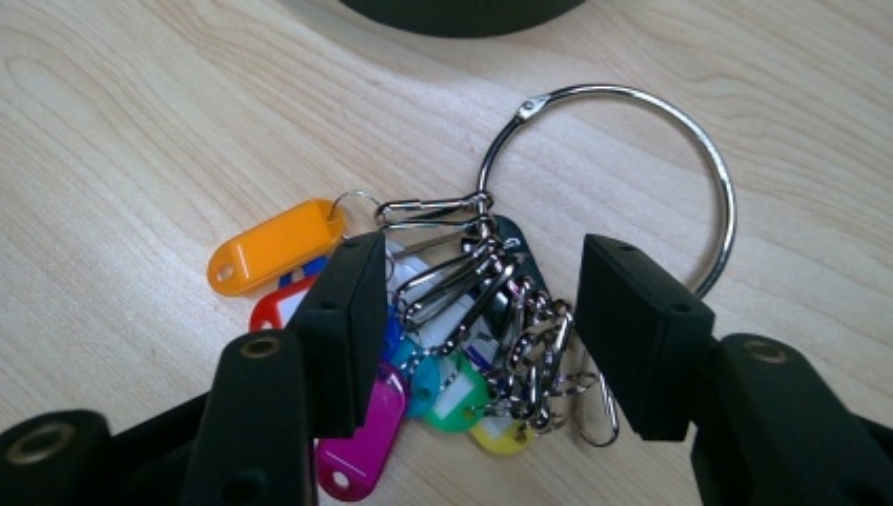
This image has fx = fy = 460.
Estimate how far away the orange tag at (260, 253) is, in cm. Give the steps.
Real span: about 4.7 cm
Edge pixels: (209, 278), (342, 214)
Apparent span = sqrt((342 - 209)^2 + (278 - 214)^2) = 148 px
Distance from the camera = focal length * real span / apparent span = 460 * 4.7 / 148 = 14.6 cm
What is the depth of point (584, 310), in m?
0.103
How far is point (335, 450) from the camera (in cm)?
13.4
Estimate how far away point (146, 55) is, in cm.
16.4
